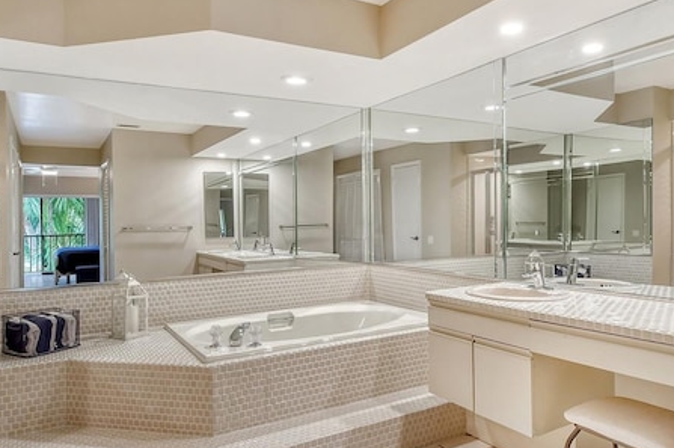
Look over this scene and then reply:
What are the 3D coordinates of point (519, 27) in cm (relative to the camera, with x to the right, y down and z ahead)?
(89, -95, 242)

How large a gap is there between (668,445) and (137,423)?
232 cm

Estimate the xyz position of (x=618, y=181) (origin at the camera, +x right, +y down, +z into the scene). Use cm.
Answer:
(141, -21, 243)

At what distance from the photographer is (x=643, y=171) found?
7.54 feet

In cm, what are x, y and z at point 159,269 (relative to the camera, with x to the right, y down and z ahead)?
(-119, 31, 347)

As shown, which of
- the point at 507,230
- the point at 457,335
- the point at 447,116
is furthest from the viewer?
the point at 447,116

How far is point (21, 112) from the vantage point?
3.16 m

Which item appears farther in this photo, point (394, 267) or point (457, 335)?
point (394, 267)

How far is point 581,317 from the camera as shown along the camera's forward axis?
6.08 ft

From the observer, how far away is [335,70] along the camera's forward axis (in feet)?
10.1

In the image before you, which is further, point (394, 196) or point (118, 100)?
point (394, 196)

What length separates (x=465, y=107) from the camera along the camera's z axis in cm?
338

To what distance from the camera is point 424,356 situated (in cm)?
308

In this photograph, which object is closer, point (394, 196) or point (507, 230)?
point (507, 230)

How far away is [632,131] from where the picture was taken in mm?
2345

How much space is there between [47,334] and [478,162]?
274cm

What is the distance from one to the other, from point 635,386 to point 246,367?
1852 millimetres

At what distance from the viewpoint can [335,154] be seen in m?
4.30

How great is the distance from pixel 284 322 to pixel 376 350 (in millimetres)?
884

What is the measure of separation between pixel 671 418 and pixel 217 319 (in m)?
2.69

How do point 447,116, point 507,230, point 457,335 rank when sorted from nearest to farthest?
point 457,335 → point 507,230 → point 447,116

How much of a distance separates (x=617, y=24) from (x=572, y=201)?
0.92 meters

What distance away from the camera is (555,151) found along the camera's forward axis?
2848 mm
